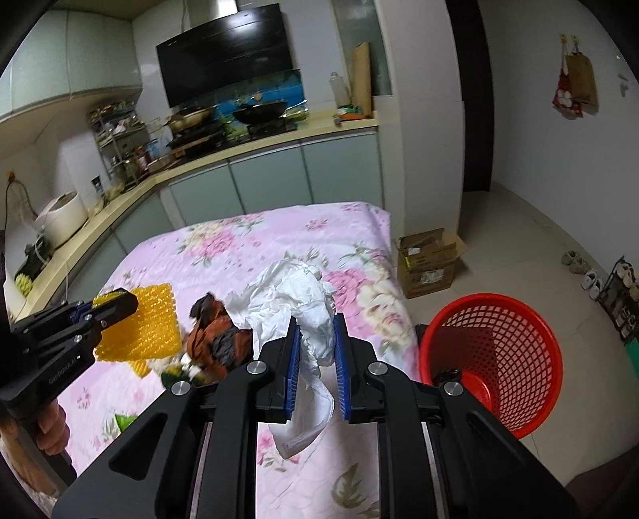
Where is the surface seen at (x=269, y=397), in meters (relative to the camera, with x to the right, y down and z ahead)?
(-0.015, 0.042, 0.067)

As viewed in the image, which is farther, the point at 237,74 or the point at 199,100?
the point at 199,100

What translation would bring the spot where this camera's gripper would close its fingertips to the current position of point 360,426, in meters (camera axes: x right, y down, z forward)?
(0.038, 0.110, 0.053)

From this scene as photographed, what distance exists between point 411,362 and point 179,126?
1477 mm

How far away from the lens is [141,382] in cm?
24.7

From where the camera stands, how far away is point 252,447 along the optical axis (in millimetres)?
47

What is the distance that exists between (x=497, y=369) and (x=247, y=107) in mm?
1308

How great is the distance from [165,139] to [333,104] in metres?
1.20

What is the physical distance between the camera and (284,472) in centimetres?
15.8

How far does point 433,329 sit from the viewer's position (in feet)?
0.87

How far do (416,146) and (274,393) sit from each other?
3.370 feet

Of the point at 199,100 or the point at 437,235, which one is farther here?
the point at 199,100

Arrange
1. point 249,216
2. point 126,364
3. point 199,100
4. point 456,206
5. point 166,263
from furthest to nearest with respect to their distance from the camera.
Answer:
point 199,100 > point 456,206 > point 249,216 > point 166,263 > point 126,364

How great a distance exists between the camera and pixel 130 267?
19.02 inches

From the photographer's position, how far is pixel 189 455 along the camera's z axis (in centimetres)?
4.6

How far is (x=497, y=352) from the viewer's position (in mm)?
303

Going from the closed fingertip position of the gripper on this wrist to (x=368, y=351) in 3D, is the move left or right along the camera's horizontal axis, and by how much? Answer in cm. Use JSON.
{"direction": "right", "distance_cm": 1.9}

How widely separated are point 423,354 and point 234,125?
5.617ft

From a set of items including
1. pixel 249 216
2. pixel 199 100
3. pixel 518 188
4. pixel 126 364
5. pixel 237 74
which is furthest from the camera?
pixel 518 188

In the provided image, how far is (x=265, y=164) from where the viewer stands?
110.6 cm

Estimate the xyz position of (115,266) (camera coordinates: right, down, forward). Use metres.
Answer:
(-0.791, 0.018, 0.727)

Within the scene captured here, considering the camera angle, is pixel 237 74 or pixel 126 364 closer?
pixel 126 364

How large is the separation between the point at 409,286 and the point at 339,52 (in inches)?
60.07

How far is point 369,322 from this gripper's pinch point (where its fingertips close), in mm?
162

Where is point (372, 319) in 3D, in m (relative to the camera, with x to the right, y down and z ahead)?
(0.065, 0.067, 0.277)

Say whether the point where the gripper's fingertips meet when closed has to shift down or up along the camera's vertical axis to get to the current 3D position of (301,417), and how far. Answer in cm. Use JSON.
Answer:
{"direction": "down", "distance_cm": 4.2}

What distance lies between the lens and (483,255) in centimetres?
125.1
